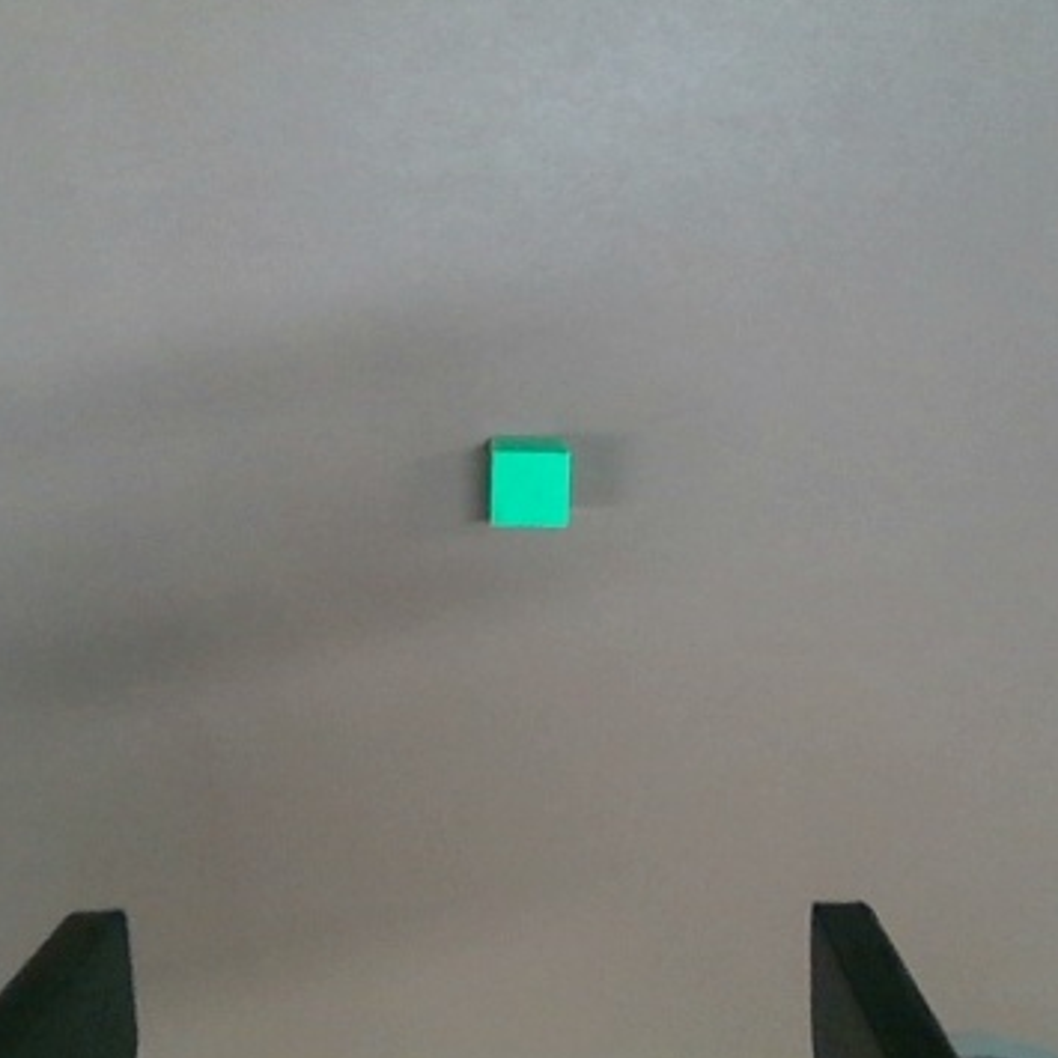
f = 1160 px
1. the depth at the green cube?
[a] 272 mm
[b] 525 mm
[b] 525 mm
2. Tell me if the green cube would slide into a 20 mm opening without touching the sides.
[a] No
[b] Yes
[a] No
